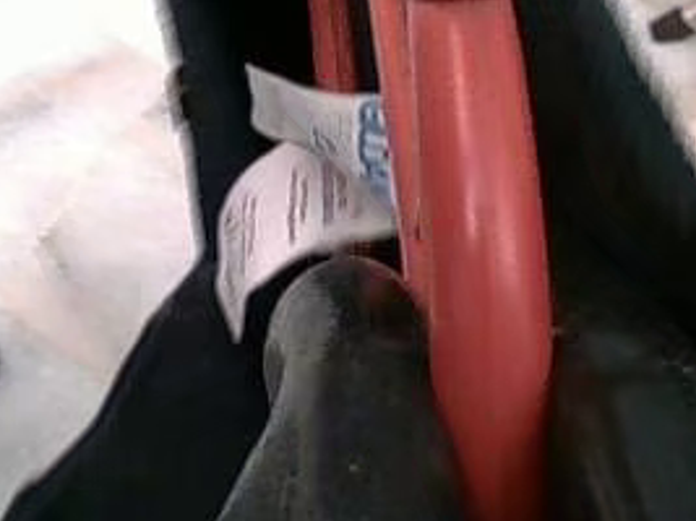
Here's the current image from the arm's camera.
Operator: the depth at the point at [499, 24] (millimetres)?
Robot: 74 mm.
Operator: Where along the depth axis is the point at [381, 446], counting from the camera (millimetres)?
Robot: 63 mm.
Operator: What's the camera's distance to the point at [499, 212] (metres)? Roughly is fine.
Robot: 0.07 m.
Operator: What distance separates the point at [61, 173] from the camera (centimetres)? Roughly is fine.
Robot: 87 cm.
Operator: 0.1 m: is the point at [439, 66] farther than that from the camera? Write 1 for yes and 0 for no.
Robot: 0
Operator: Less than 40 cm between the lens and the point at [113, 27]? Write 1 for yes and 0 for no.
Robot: 0
